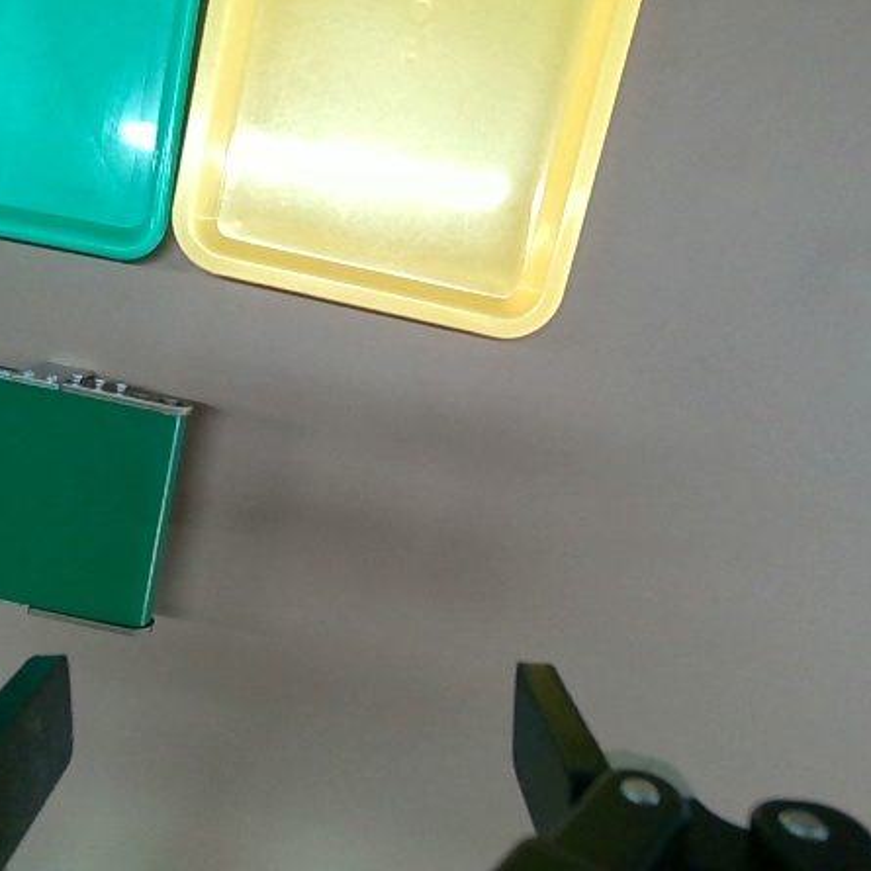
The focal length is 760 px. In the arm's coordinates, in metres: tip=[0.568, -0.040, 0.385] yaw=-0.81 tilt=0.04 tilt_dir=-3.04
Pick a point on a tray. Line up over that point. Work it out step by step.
Tray: at (404, 96)
Spot straight below the gripper: (342, 408)
Offset right in the picture ≈ 0.044 m
Offset up in the picture ≈ 0.213 m
Picture right, in the arm's axes = (cos(yaw), sin(yaw)) = (cos(-0.81), sin(-0.81)) = (0.689, -0.724)
Picture up, in the arm's axes = (-sin(yaw), cos(yaw)) = (0.724, 0.689)
Move = offset right * picture right + offset up * picture up = 0.044 * (0.689, -0.724) + 0.213 * (0.724, 0.689) = (0.185, 0.115) m
New position = tip + move = (0.568, -0.040) + (0.185, 0.115) = (0.753, 0.075) m
Length of the move = sqrt(0.185^2 + 0.115^2) = 0.218 m
Lined up before the move (within 0.02 m)? 0.218 >= 0.02, so no
